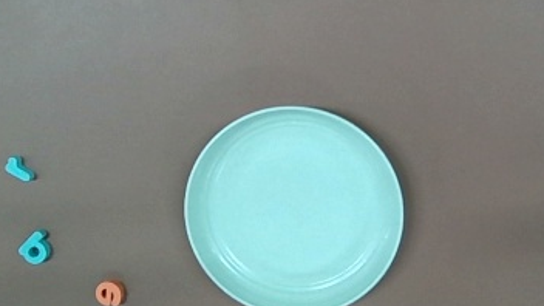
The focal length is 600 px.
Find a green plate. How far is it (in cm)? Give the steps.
Pixel: (294, 193)
Endpoints: (184, 211), (402, 211)
Size in pixels = 402 − 184 = 218 px
Actual size ≈ 19.8 cm
Depth = focal length × actual size ÷ size in pixels = 600 × 19.8 ÷ 218 = 54.5 cm
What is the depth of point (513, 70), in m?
0.531
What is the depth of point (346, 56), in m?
0.536
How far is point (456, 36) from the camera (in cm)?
52.8
